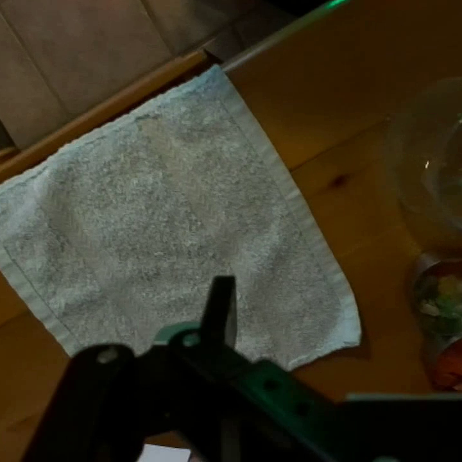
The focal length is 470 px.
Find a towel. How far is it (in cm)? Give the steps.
Location: (170, 219)
Endpoints: (49, 332), (302, 196)
Size in the image = sqrt((302 - 49)**2 + (332 - 196)**2) = 287 px
Actual size ~ 23.4 cm
Depth = focal length * actual size / size in the image = 470 * 23.4 / 287 = 38.3 cm
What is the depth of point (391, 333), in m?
0.394
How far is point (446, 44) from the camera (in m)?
0.325
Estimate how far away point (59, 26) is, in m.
1.206
